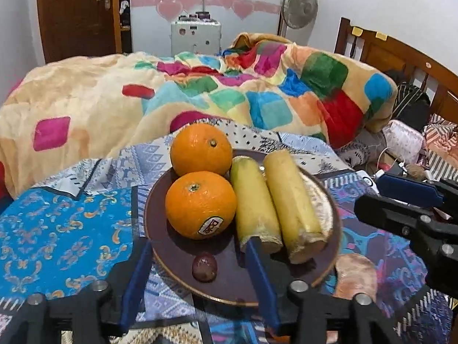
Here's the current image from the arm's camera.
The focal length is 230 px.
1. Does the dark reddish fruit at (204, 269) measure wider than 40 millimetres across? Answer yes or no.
no
